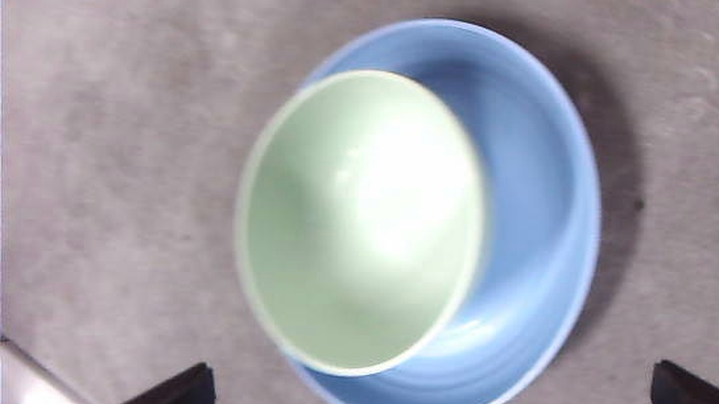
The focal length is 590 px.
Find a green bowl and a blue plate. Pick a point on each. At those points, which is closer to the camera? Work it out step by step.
Green bowl: at (362, 214), depth ≈ 33.2 cm
Blue plate: at (517, 318), depth ≈ 28.4 cm
Comparison: 28.4 < 33.2
Closer: blue plate
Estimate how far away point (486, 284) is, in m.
0.295
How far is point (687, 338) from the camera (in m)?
0.251
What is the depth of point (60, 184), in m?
0.488
